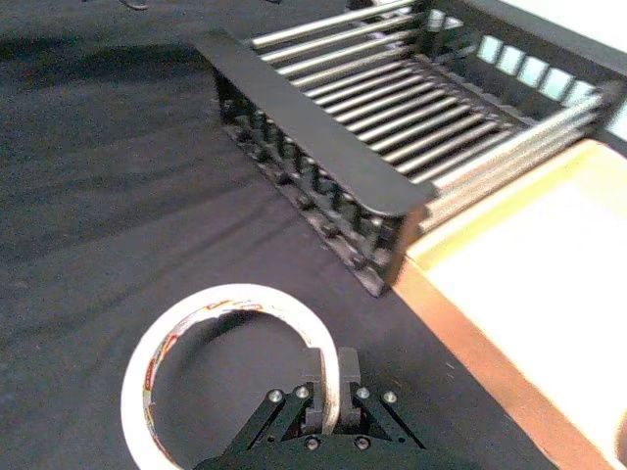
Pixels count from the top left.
In this photo, of the surface at [474, 44] and the table located at [99, 196], the more distant one is the surface at [474, 44].
The z-distance from the camera to the surface at [76, 299] is 241 mm.
The distance from the table located at [99, 196] to the surface at [262, 54] is 174 mm.
The range from the camera to the surface at [262, 54] is 319 mm.
Seen from the camera, the surface at [446, 102] lies at a depth of 368 mm.
From the camera's viewpoint, the farther of the surface at [605, 179] and the surface at [230, 426] is the surface at [605, 179].
